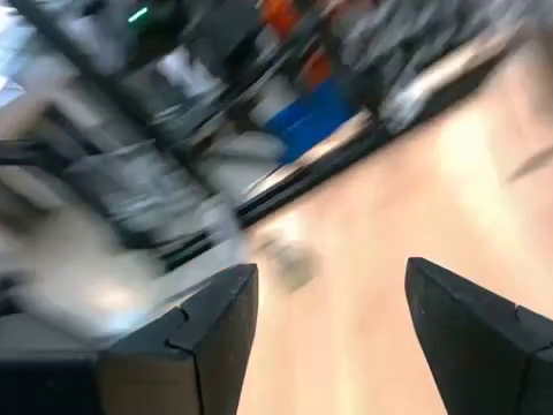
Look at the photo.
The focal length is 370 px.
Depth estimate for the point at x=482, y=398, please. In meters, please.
0.068
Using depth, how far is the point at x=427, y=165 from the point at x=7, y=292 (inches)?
52.4
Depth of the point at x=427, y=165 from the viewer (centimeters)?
60.6
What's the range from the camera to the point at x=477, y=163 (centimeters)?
53.5
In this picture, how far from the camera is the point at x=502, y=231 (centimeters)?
42.9
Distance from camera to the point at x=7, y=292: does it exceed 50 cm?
Yes.
